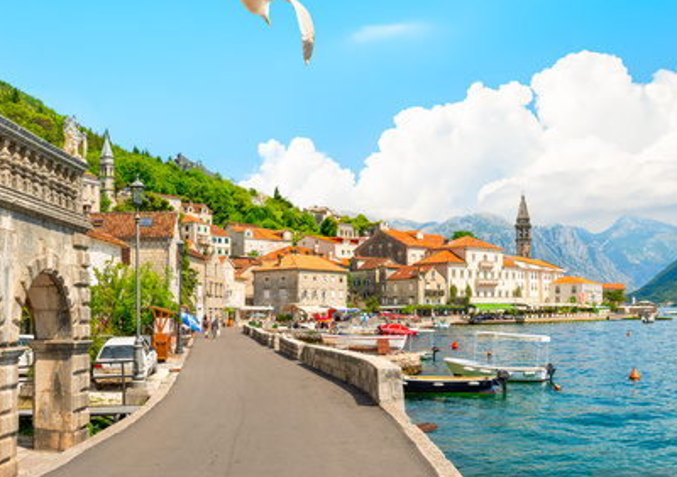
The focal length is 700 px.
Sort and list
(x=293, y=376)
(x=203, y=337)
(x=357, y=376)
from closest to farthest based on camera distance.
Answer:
1. (x=357, y=376)
2. (x=293, y=376)
3. (x=203, y=337)

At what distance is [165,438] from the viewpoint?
14.9 m

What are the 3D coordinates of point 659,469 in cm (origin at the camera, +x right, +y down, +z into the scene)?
(968, 699, 2139)

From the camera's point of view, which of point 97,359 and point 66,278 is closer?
point 66,278

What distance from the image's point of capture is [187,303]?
2453 inches

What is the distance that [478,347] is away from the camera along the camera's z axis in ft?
259

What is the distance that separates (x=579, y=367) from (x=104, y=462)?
4958 centimetres

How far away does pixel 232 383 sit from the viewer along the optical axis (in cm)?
2533

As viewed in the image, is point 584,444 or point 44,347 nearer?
point 44,347

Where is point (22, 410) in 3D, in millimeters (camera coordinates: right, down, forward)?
(-10266, 5590, 22606)

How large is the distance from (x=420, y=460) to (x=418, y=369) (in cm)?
3586

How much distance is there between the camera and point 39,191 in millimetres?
13104

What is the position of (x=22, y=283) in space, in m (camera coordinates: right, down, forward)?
(-5.57, 0.79, 12.28)

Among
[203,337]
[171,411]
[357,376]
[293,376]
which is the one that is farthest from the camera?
[203,337]

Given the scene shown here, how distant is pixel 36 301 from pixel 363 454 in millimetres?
7171

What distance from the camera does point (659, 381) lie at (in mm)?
47590

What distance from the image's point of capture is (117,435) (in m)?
15.2

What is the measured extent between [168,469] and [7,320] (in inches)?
147

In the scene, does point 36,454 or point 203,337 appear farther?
point 203,337

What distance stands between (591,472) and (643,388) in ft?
85.1

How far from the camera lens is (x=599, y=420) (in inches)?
1225

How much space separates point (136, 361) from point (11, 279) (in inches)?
593

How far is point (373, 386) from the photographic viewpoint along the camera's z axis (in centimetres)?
1964
